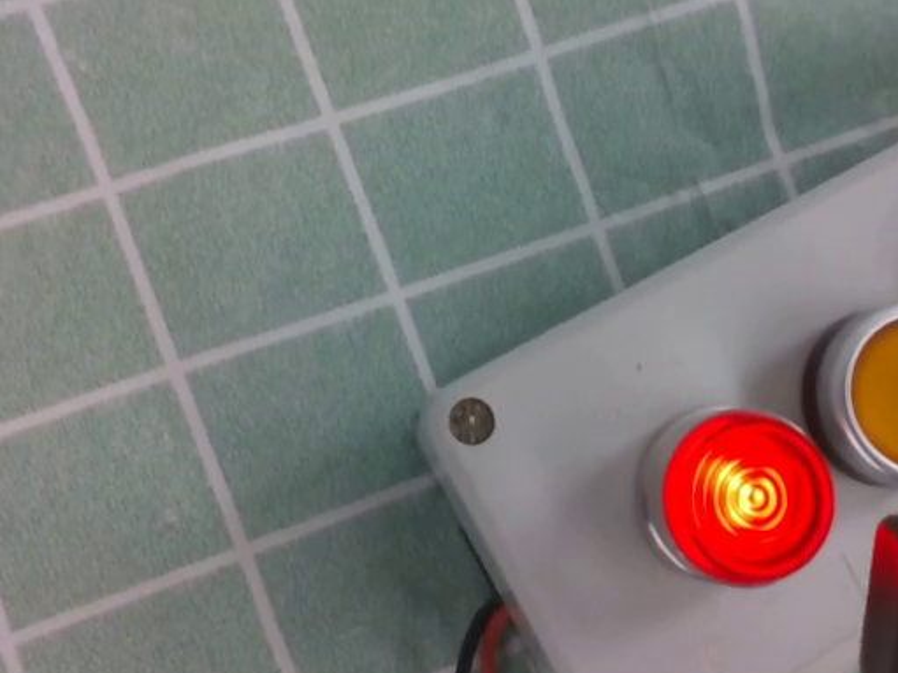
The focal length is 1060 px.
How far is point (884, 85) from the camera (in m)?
0.247
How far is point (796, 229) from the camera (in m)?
0.174
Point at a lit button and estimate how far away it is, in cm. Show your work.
Location: (738, 494)
Edges: (647, 498), (833, 498)
Apparent size = 833 - 647 = 186 px
Actual size ≈ 2.6 cm
Distance from the camera = focal length × actual size / apparent size = 1060 × 2.6 / 186 = 14.8 cm
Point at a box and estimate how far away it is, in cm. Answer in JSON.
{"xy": [563, 405], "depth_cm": 16.4}
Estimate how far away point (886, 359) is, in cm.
16.2
